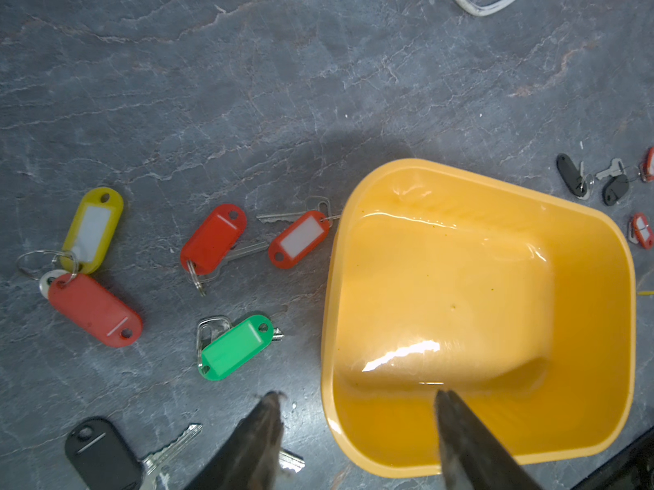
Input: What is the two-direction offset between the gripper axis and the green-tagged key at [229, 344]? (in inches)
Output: Left 3.3 inches, down 1.7 inches
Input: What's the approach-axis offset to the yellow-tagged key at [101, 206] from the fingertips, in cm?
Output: Approx. 8.8 centimetres
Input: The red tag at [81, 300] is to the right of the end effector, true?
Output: No
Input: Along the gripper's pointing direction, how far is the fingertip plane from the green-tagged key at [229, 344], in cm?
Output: Approx. 6.9 centimetres
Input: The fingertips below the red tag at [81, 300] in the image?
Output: Yes
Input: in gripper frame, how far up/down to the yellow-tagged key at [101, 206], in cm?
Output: Up 3.6 centimetres
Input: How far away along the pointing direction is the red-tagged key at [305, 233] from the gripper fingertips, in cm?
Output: Approx. 11.9 centimetres
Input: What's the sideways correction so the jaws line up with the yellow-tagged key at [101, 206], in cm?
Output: Left 14.8 centimetres
